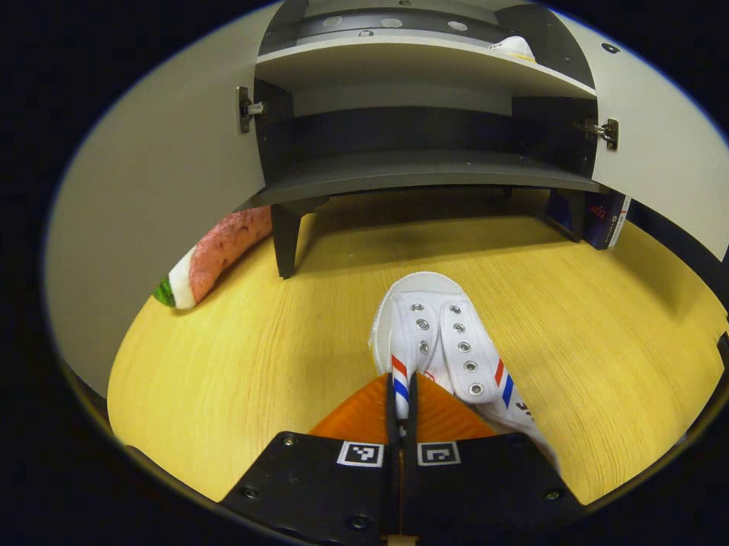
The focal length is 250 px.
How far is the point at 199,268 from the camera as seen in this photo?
0.27 meters

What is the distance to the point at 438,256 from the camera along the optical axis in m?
0.30

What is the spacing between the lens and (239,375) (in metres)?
0.18

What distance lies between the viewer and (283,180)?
243 millimetres

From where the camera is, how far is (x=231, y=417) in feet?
0.49

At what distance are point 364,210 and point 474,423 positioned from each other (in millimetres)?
420

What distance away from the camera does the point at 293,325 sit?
0.23 meters

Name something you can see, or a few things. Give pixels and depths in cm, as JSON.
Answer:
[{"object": "dark box", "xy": [603, 221], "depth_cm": 22.1}, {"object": "wooden tabletop", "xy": [258, 378], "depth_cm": 17.9}]

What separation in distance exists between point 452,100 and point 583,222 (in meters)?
0.35

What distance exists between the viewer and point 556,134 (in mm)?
246

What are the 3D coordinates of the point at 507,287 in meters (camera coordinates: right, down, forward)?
(0.157, 0.018, 0.233)

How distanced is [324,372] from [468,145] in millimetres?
516

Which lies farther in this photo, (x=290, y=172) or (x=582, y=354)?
(x=290, y=172)

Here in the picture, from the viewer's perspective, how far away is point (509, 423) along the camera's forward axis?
0.301 ft

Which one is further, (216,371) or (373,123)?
(373,123)

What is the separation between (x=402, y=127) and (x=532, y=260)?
356 millimetres

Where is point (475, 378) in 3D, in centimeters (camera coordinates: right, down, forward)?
(6.5, 7.3, 12.3)

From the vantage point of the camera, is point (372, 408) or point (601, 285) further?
point (601, 285)
